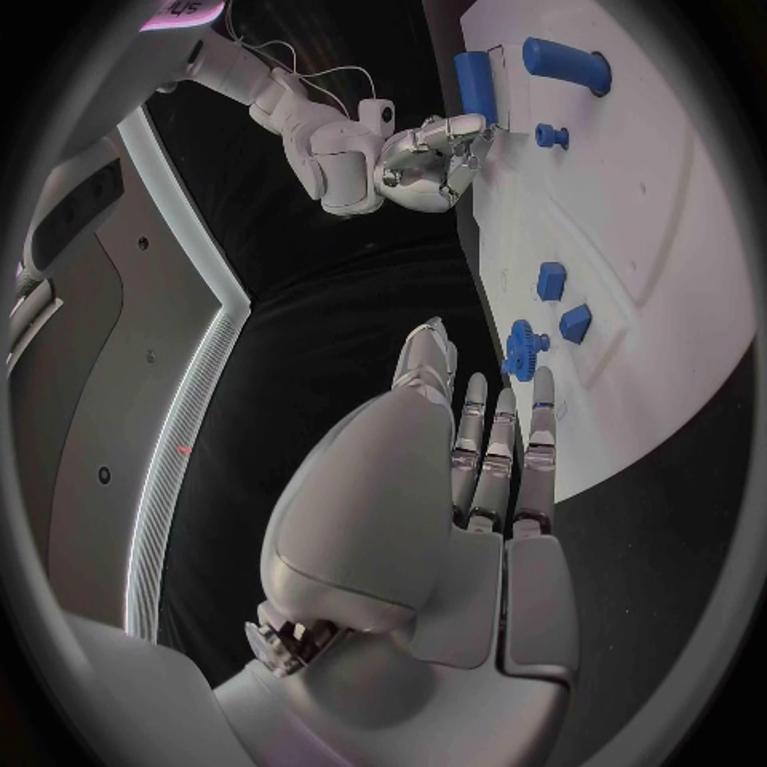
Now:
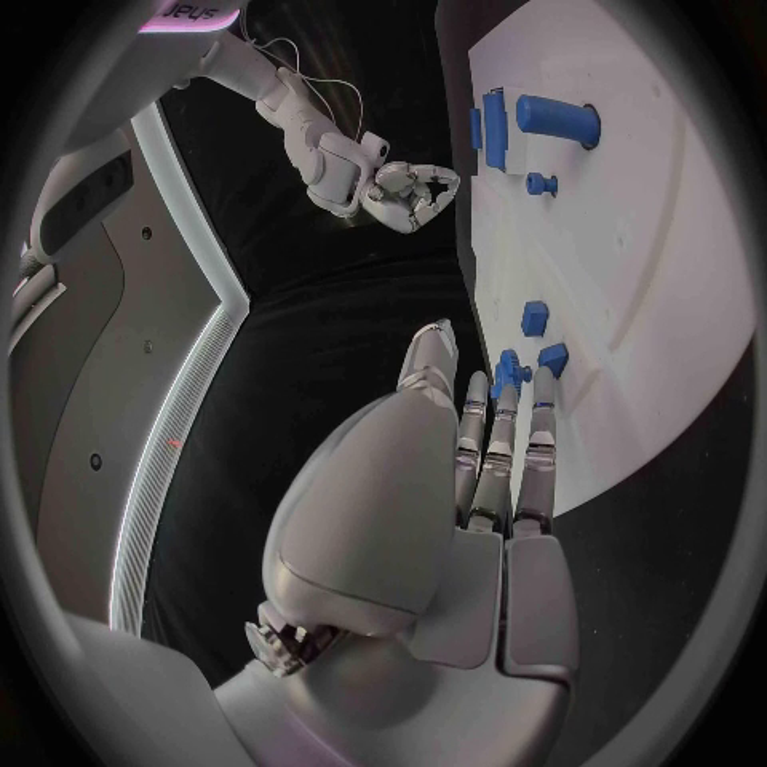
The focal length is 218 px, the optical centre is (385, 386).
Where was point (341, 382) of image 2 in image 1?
[346, 375]
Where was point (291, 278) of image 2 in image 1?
[291, 275]
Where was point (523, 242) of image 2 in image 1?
[532, 204]
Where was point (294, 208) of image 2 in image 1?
[290, 206]
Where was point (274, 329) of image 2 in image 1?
[276, 328]
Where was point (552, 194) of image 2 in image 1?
[563, 146]
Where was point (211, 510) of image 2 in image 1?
[221, 514]
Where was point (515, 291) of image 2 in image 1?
[525, 257]
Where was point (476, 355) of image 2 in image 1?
[483, 339]
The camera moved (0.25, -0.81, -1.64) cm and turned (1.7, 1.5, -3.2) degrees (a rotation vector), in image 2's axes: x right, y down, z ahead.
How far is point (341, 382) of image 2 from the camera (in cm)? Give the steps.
Match in image 1: (346, 375)
Lens distortion: small
Corrected for the turn = (346, 375) rotated by (-1.7, -1.5, 3.2) degrees = (341, 379)
Shift in y = 379 − 382 = -3 px, too small to triangulate
Depth by eye ≈ 87.9 cm
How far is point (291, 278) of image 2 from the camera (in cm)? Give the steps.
Match in image 1: (291, 275)
Lens distortion: too large to triangulate
Depth by eye ≈ 140.6 cm
